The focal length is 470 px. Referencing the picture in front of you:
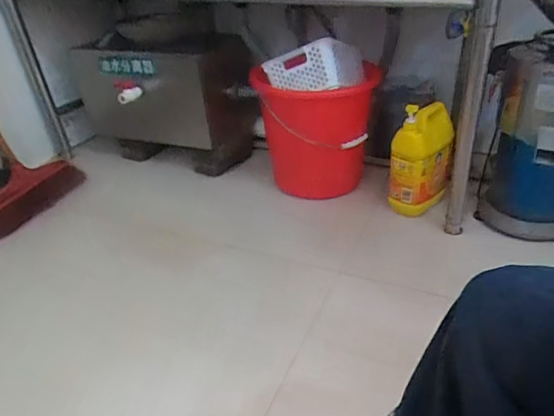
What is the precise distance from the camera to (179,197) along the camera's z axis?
1447 mm

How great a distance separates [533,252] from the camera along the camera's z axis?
1.171 m

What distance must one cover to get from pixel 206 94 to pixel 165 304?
629mm

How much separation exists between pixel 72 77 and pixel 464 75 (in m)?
1.405

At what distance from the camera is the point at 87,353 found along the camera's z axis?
48.54 inches

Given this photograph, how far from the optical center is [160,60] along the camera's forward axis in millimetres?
1352

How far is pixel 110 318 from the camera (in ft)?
4.246

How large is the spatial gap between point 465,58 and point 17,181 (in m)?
1.479

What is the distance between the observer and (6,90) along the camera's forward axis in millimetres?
1634

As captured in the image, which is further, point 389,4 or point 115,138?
point 115,138

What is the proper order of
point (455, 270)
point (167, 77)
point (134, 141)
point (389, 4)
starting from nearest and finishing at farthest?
point (389, 4)
point (455, 270)
point (167, 77)
point (134, 141)

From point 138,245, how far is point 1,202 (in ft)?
1.230

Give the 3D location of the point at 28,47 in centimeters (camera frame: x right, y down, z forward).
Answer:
(-77.5, -50.1, 152.8)

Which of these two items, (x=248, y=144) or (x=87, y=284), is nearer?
(x=87, y=284)

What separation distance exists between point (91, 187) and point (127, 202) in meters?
0.141

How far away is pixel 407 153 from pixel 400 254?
28.5 centimetres

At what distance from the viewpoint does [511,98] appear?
44.84 inches

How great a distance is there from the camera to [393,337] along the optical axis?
0.928 metres

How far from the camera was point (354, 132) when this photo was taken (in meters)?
1.306

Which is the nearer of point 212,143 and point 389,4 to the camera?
point 389,4

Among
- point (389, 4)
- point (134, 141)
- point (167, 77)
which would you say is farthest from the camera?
point (134, 141)

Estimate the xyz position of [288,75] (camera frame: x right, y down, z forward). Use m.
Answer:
(0.029, -0.333, 1.181)

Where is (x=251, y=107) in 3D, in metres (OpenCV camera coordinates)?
(-0.078, -0.315, 1.471)
